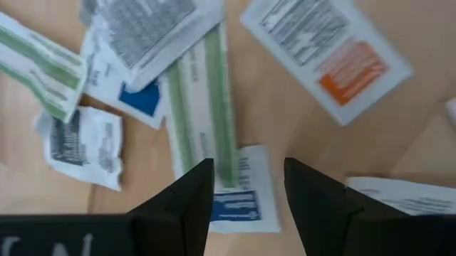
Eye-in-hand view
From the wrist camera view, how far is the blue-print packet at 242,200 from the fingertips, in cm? 2.0 cm
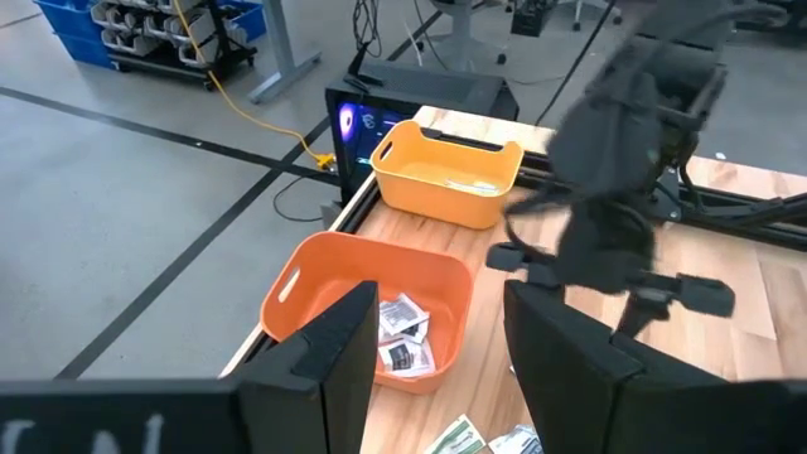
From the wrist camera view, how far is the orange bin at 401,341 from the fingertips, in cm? 36.4 cm
